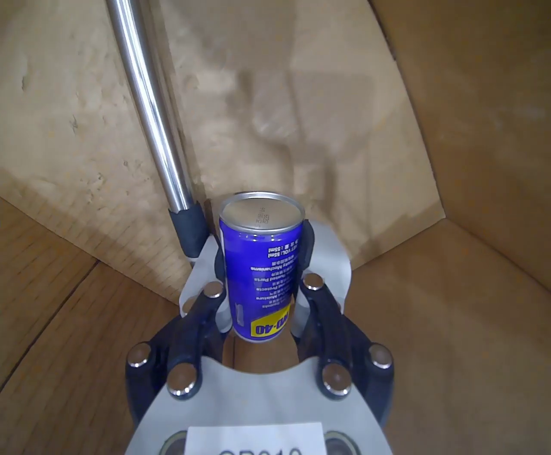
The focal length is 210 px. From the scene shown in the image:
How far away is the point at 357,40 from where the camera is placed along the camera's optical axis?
0.09m

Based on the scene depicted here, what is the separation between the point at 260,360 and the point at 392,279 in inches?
4.97

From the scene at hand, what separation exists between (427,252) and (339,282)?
10.2cm

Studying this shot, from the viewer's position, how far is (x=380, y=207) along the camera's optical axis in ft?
0.48

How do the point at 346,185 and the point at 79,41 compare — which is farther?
the point at 346,185

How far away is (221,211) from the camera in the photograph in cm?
10.5

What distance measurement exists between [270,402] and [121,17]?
0.475ft

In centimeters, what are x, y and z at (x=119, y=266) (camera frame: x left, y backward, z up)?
(10.9, -15.4, -2.7)

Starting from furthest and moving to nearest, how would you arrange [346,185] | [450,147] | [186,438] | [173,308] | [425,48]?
[173,308], [346,185], [450,147], [425,48], [186,438]

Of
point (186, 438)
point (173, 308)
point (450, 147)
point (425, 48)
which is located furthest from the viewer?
point (173, 308)

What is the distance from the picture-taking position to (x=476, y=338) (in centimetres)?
10.0

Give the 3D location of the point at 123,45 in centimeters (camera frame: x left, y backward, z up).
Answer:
(5.9, -7.9, 7.7)

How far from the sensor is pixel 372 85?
10.2 cm

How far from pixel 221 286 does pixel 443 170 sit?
0.469 feet

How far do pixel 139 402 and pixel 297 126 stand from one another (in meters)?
0.13

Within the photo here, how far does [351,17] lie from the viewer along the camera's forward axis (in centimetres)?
8.6

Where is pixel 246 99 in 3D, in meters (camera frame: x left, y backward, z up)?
(0.011, -0.103, 0.067)

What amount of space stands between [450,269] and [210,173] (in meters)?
0.16

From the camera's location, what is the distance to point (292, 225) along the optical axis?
0.322 ft

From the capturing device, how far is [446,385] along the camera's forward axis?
0.319 ft

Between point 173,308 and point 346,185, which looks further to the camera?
point 173,308

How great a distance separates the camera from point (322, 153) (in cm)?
12.1
